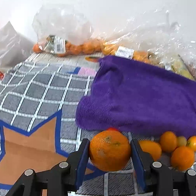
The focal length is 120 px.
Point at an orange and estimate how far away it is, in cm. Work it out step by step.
Pixel: (110, 150)
Endpoints: (89, 157), (130, 144)
Apparent size = √((130 - 89)² + (157 - 144)²) = 43 px
Actual size ≈ 3.9 cm
Depth = focal length · actual size / apparent size = 120 · 3.9 / 43 = 10.9 cm
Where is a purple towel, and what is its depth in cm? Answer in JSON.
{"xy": [147, 96], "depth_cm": 26.8}
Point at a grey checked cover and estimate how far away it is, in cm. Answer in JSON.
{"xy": [37, 93], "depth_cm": 21.0}
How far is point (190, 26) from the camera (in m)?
0.324
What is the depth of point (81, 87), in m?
0.248
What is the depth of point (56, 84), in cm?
23.8
